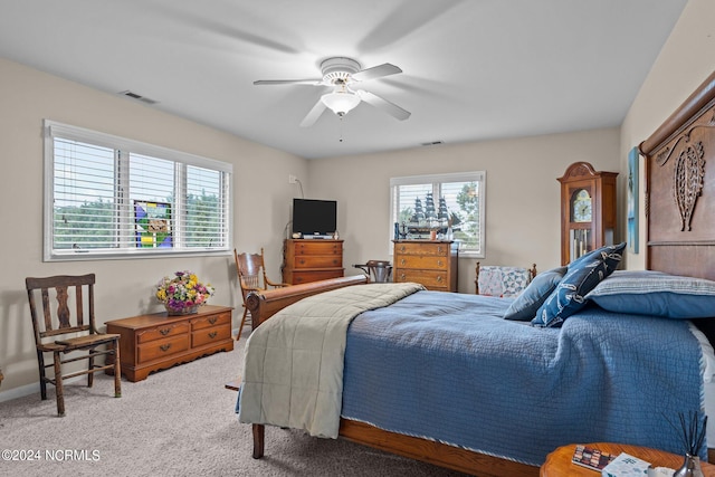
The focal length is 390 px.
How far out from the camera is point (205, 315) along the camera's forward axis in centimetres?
393

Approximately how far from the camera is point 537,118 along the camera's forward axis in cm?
411

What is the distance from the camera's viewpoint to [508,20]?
2.31 metres

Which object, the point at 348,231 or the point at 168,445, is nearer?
the point at 168,445

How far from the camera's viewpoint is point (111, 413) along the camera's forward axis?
2.69 metres

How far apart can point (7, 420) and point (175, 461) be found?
55.2 inches

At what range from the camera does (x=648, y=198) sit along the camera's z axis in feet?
8.64

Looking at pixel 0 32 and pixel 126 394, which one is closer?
pixel 0 32

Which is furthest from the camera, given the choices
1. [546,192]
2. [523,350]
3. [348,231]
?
[348,231]

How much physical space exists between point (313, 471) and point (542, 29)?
2845 mm

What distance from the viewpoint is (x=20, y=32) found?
2.51 m

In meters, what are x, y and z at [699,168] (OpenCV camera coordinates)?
(1.54, -0.32, 1.77)

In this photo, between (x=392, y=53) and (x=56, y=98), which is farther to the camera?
(x=56, y=98)

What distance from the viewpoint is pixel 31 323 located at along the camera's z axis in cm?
307

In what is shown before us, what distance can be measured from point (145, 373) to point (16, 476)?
1.39 metres

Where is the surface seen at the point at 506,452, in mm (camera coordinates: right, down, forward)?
(570, 820, 1503)

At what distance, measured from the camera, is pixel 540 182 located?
15.6ft

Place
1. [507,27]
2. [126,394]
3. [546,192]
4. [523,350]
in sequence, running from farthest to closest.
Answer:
1. [546,192]
2. [126,394]
3. [507,27]
4. [523,350]

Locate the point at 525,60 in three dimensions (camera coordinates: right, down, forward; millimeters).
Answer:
(1202, -1270, 2811)

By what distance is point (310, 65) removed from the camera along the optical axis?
2.92 meters

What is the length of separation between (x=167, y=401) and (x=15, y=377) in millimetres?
1192

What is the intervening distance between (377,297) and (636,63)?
251cm

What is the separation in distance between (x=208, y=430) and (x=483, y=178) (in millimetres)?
4172
